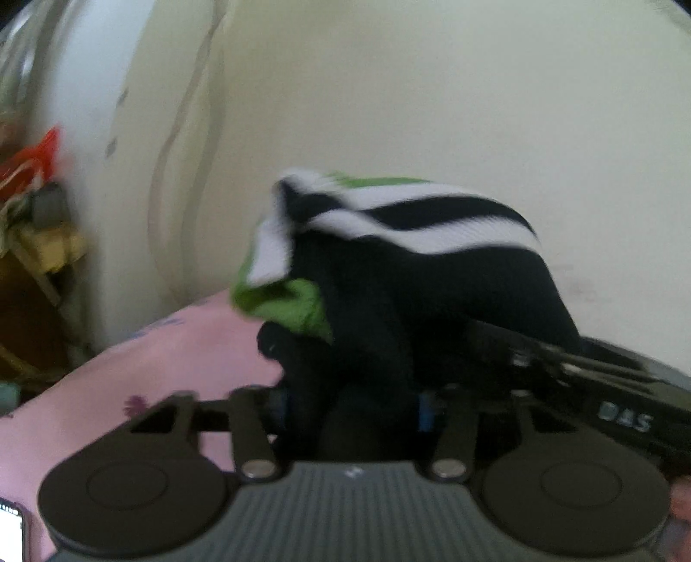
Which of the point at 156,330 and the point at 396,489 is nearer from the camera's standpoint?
the point at 396,489

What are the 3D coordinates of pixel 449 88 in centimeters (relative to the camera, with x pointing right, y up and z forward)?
(14.2, 30.0, 37.0)

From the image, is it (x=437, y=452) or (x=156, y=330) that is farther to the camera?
(x=156, y=330)

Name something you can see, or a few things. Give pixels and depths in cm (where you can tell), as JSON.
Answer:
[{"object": "pink bed", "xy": [182, 346], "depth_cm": 31.1}, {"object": "striped knit garment", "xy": [415, 260]}]

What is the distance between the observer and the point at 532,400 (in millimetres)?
86

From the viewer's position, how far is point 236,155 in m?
0.476

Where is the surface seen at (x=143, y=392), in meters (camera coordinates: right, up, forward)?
(-0.182, -0.079, 0.241)

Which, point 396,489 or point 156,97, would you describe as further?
point 156,97

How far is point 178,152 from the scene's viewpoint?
16.33 inches

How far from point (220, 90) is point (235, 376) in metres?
0.424

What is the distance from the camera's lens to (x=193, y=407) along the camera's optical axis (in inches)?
3.35

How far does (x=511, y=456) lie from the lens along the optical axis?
6.0 cm

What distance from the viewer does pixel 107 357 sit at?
0.252 m

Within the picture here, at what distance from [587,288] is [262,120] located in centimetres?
53.8

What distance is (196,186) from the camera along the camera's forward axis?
0.469 meters

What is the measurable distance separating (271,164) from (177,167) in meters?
0.153

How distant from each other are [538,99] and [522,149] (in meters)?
0.087

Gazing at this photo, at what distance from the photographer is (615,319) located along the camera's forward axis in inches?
13.03
